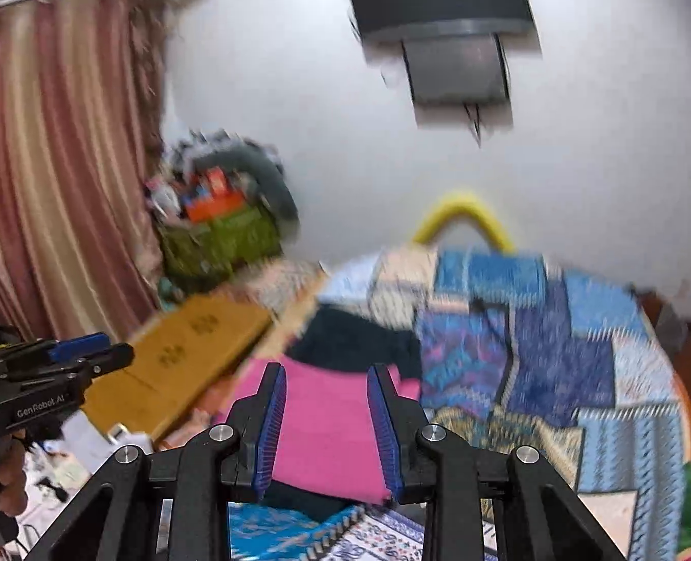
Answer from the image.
Kindly provide the distance between the spot at 253,432 and the spot at 139,98. (in m)
Answer: 2.16 m.
How far back from the lens is the spot at 139,98, in m?
Answer: 1.40 m.
I need to know if the spot at 325,379 is closer than 0.32 m to the camera.
Answer: No.
Can you tell if the spot at 374,237 is more than 0.86 m away from the camera?
Answer: Yes.
Which has more distance from the camera: the spot at 120,336 or the spot at 354,413?
Answer: The spot at 120,336.
Along the viewing direction, how far away is the spot at 253,432, in m?
Answer: 0.08 m.
Let me know the depth of the spot at 257,96. (in m)
Answer: 1.44 m.
